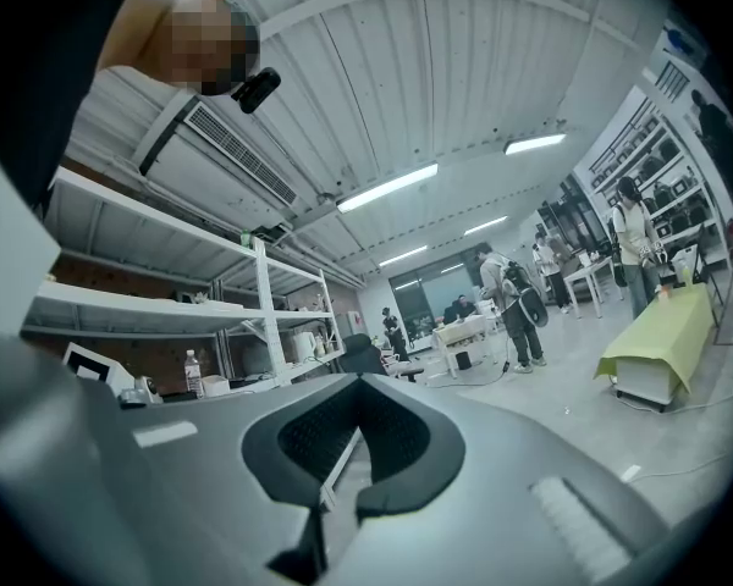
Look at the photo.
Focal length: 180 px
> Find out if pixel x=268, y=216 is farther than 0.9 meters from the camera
Yes
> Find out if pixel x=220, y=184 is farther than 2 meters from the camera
No
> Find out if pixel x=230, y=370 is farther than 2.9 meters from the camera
No
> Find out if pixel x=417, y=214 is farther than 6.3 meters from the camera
No
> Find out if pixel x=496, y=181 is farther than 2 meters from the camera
Yes
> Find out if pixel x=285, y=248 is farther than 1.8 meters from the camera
Yes
